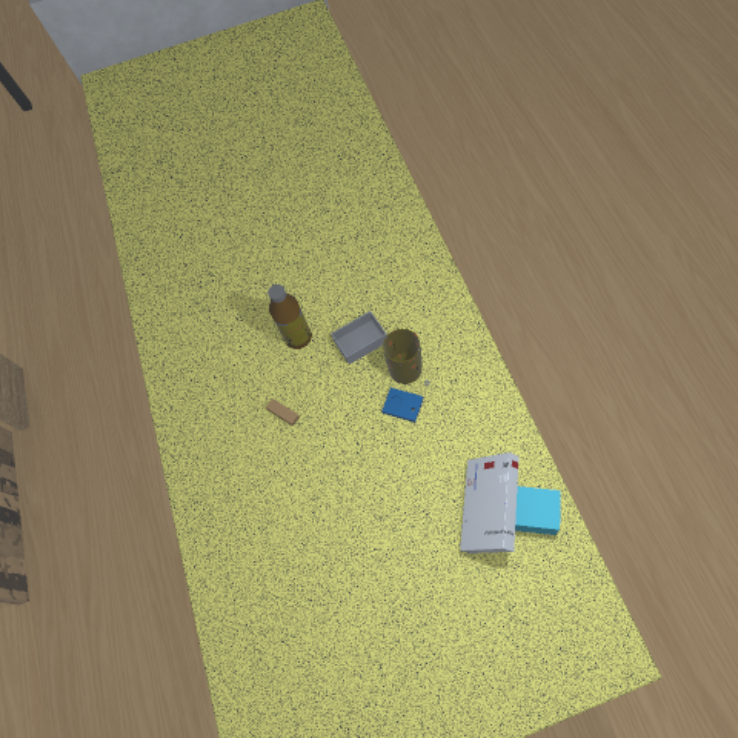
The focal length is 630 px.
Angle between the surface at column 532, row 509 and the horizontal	0 deg
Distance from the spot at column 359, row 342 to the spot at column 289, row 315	162 mm
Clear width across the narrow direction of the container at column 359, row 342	58 mm
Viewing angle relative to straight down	26 deg
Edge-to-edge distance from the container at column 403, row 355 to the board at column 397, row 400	16 mm
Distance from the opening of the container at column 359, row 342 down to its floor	30 mm
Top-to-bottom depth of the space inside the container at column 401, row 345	92 mm
